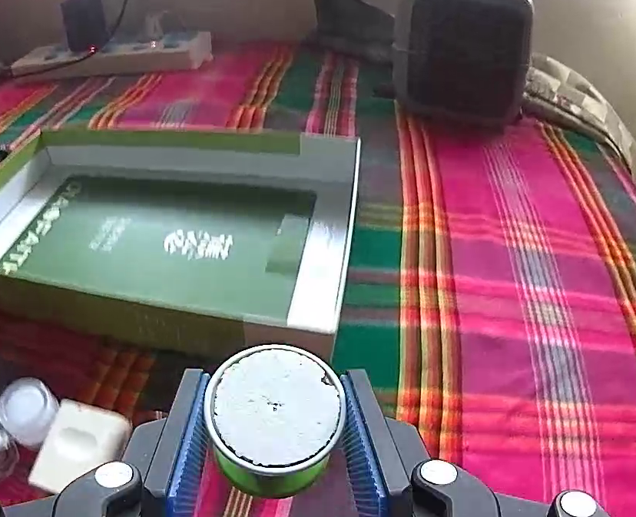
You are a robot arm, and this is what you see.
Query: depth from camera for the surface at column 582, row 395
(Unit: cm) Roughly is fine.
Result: 20cm.
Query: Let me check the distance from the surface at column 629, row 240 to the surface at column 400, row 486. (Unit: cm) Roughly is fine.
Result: 31cm.
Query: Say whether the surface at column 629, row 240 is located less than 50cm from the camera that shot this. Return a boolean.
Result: True
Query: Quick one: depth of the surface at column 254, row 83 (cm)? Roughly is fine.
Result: 45cm.
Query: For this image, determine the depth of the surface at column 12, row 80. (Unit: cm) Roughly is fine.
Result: 50cm.
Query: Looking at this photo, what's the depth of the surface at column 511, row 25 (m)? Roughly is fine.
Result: 0.33m.
